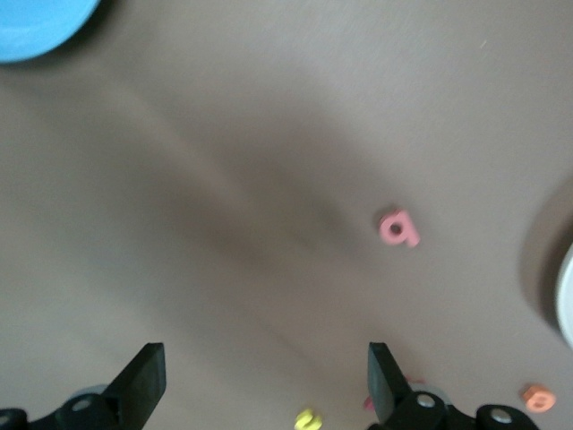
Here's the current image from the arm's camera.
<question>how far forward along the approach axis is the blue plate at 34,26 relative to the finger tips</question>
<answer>Roughly 81 mm</answer>
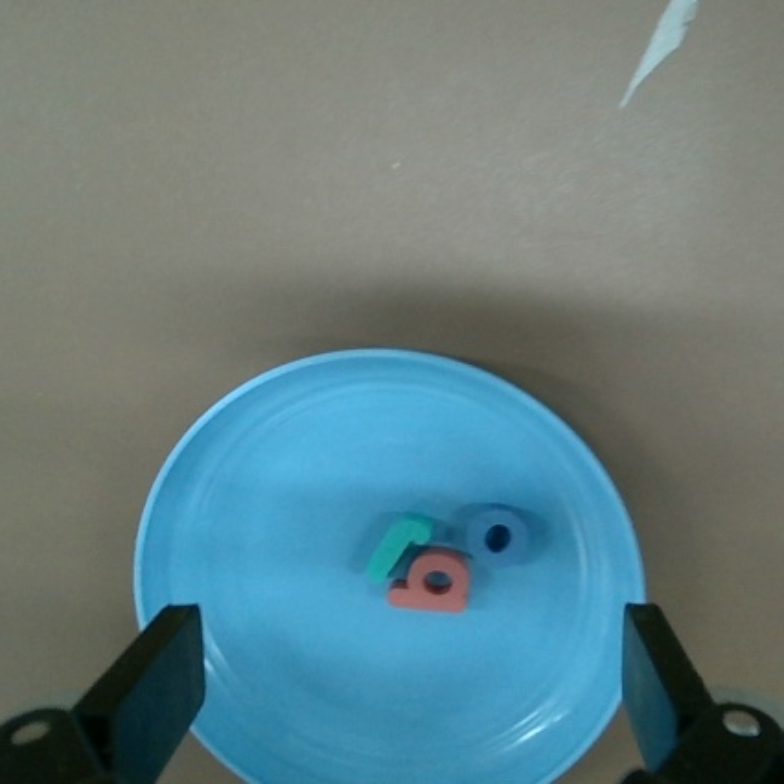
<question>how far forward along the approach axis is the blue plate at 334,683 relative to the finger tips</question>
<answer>Roughly 130 mm</answer>
